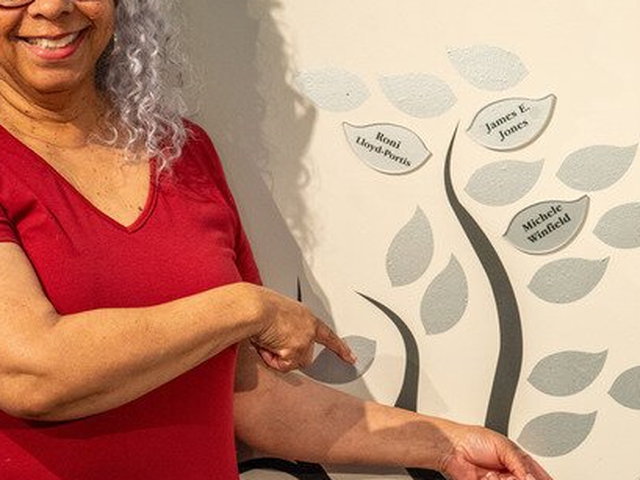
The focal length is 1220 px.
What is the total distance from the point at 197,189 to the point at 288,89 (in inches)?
16.2

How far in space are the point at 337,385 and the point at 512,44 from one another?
767mm

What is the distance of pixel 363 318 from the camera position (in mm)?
2463

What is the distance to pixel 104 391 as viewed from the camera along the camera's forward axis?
178 cm

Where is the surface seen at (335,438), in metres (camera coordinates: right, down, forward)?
(0.03, 0.39, 2.37)

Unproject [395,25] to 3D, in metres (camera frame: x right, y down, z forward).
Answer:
(0.15, -0.42, 2.39)

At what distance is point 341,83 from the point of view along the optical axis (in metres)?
2.42

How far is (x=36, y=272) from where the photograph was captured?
6.08 feet

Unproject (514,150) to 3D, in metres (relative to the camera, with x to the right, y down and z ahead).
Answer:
(0.38, -0.17, 2.37)

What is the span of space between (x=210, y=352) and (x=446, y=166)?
0.73 metres

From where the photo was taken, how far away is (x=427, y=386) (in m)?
2.45

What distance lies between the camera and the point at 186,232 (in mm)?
2025

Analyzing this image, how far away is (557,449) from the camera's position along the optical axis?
2.41 metres

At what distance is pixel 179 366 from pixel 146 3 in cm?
68

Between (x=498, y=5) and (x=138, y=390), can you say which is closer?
(x=138, y=390)

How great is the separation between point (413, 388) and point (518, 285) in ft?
0.98

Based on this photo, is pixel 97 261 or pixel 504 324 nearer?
pixel 97 261

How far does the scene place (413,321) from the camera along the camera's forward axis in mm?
2444

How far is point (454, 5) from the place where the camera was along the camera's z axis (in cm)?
236

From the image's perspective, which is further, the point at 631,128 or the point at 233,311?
the point at 631,128

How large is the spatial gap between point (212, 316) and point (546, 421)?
0.85 meters
